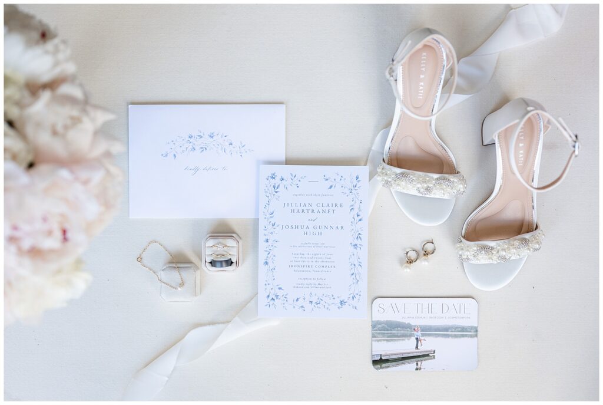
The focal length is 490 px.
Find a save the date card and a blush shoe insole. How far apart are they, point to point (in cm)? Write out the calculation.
Save the date card: pixel (425, 334), depth ≈ 57.8 cm
Blush shoe insole: pixel (421, 103), depth ≈ 55.8 cm
Offset in the image plane ≈ 26.9 cm
Depth offset = 57.8 − 55.8 = 2.0 cm
Total distance = √(offset in the image plane² + depth offset²) = √(26.9² + 2.0²) = 27.0 cm
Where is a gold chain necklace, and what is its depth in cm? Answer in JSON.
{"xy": [154, 272], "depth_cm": 57.5}
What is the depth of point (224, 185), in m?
0.570
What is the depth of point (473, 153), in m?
0.568
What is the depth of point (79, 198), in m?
0.361
